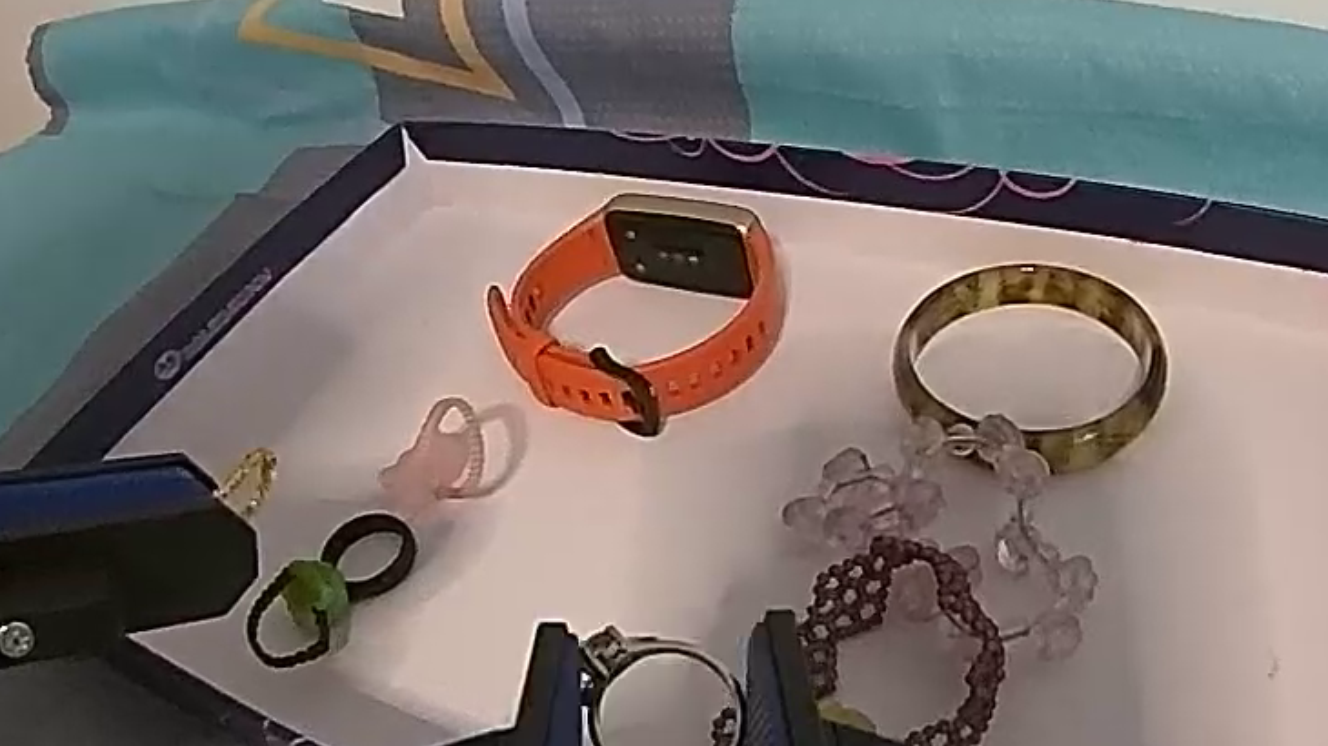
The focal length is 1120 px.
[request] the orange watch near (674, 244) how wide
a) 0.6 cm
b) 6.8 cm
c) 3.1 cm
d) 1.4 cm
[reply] b
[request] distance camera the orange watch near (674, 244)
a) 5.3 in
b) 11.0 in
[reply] b
